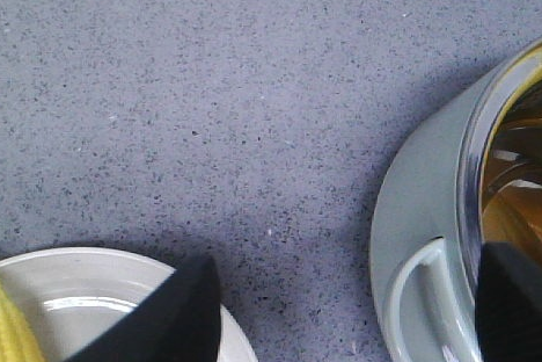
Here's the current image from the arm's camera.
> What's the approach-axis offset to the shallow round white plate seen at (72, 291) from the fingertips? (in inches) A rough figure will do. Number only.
6
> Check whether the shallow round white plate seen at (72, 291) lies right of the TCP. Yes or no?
no
